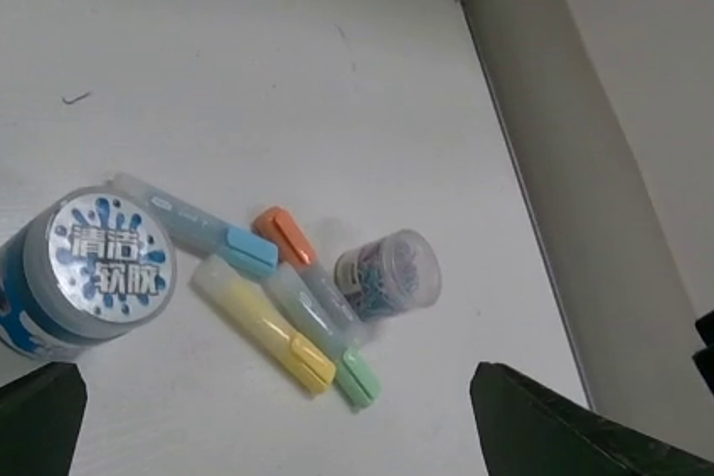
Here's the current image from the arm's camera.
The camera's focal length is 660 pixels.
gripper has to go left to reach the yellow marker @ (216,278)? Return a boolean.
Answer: true
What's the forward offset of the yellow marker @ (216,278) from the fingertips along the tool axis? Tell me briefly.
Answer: Still 18.0cm.
